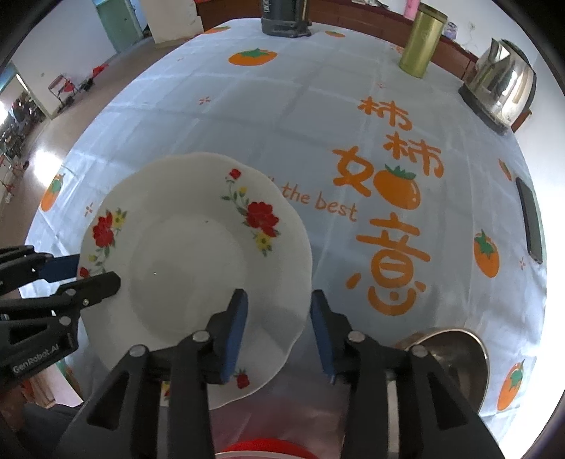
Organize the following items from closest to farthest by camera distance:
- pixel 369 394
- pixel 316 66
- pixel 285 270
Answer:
pixel 369 394 < pixel 285 270 < pixel 316 66

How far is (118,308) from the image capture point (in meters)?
0.13

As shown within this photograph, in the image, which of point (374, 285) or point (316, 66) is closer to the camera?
point (374, 285)

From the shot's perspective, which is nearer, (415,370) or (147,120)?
(415,370)

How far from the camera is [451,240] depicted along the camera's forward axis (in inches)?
6.84

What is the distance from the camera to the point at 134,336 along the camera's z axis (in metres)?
0.13

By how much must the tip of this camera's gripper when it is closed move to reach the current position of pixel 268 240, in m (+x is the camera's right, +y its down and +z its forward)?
(-0.006, -0.037, 0.006)

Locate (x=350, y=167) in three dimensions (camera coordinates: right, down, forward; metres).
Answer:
(0.075, -0.075, 0.202)

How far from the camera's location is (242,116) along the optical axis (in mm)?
231

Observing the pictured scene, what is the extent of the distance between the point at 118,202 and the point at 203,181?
75 millimetres

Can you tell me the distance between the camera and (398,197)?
7.47 inches

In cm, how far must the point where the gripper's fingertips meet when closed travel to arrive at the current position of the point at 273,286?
1.0

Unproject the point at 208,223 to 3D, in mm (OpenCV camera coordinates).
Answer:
(-50, -13, 154)

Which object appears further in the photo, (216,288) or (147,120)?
(147,120)

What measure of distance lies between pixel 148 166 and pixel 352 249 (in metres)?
0.18

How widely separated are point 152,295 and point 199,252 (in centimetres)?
5.2

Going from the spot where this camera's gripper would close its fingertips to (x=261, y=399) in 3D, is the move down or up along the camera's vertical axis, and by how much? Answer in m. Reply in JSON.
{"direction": "down", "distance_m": 0.091}

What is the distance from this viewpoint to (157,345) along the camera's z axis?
131mm

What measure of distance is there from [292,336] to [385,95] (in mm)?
346

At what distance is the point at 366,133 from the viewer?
21.7cm

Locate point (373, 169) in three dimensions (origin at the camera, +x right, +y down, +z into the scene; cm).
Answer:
(10.1, -7.5, 20.1)

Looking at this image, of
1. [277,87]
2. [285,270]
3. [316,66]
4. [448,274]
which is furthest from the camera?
[316,66]

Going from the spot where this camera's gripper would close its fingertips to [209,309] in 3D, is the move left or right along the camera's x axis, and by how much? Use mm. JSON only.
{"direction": "left", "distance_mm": 48}

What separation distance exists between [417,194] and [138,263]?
273 mm

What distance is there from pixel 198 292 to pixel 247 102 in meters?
0.24

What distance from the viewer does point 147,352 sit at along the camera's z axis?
0.206 ft

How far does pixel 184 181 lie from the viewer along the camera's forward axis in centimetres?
14.6
